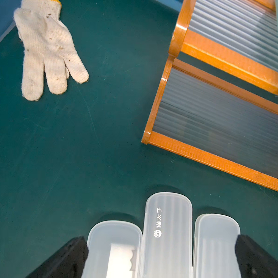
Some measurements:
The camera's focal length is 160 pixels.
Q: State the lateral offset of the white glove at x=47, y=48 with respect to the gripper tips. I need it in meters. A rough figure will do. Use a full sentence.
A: Compared with the fingertips, the white glove at x=47, y=48 sits off to the side by 0.20 meters left.
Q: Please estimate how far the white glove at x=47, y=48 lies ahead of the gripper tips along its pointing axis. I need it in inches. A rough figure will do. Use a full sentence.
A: Projected onto the approach axis, the distance from the fingertips to the white glove at x=47, y=48 comes to 10 inches.
